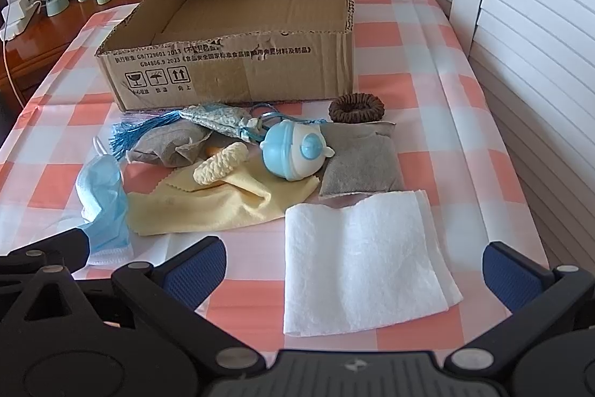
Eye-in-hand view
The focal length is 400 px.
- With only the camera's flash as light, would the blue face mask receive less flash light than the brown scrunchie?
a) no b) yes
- a
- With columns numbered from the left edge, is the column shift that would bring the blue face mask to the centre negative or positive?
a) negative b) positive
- b
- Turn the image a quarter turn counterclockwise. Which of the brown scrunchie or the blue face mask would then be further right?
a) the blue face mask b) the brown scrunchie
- a
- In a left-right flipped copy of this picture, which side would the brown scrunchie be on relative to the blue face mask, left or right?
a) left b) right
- a
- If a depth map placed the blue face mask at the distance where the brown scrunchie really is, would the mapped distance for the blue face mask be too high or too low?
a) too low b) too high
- b
